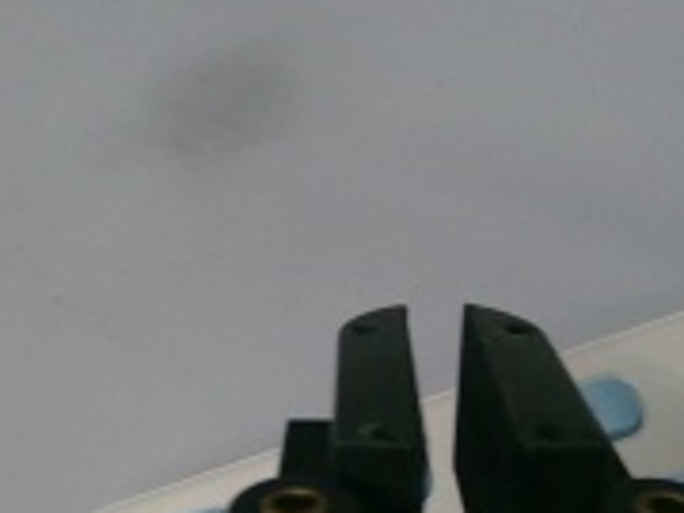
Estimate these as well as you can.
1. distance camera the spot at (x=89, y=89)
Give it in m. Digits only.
0.310
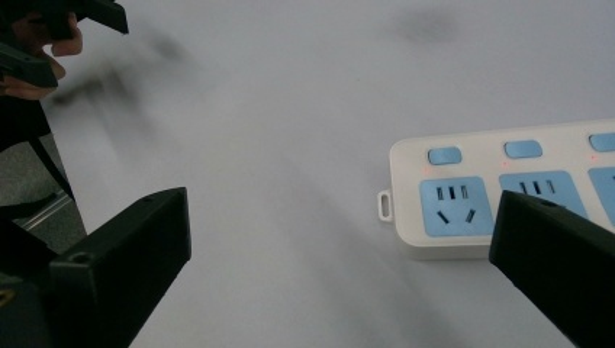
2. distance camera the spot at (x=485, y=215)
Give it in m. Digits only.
0.164
